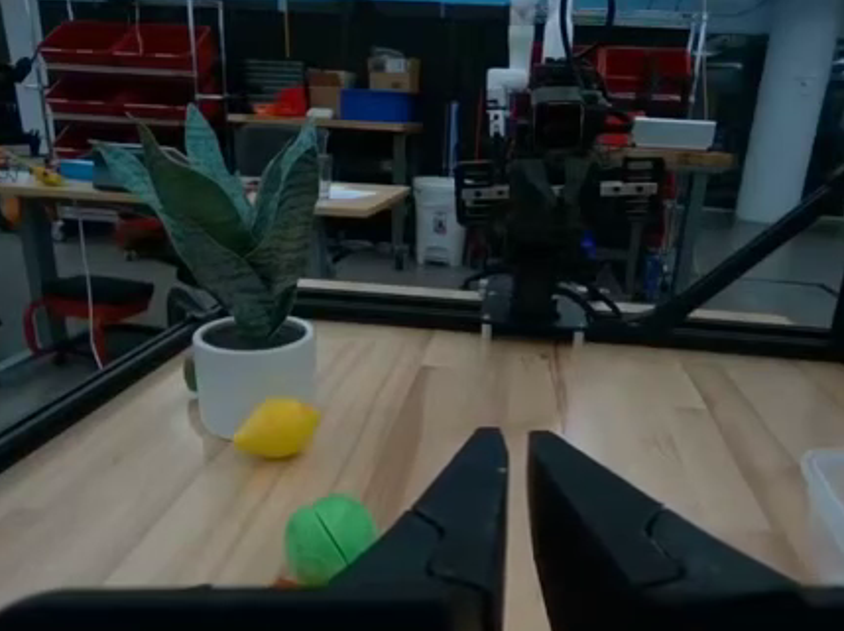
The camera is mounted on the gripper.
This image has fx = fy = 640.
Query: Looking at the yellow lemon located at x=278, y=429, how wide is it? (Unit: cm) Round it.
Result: Close to 4 cm.
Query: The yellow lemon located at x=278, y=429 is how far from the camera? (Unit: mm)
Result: It's 454 mm away.
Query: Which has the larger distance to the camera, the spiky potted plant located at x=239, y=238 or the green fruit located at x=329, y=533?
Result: The farther one is the spiky potted plant.
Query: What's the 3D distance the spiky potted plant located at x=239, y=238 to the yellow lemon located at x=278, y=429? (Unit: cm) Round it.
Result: About 14 cm, straight-line.
